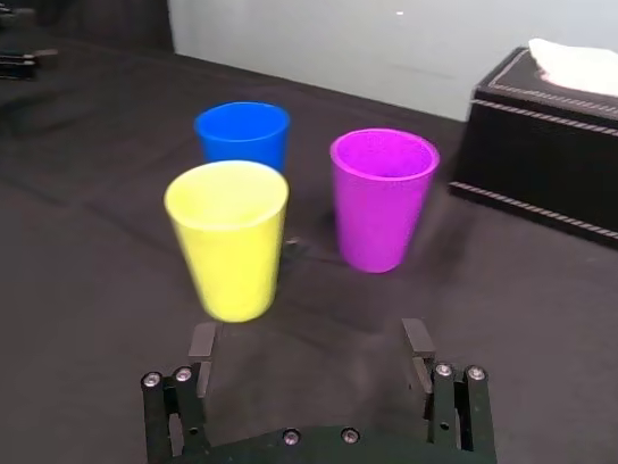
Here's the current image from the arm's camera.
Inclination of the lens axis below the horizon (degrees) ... 39
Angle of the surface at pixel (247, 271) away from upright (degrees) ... 9
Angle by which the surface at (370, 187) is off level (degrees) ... 84
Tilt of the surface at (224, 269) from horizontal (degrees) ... 81
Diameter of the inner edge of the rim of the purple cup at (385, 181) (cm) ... 6.0
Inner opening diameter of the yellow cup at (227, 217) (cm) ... 5.8
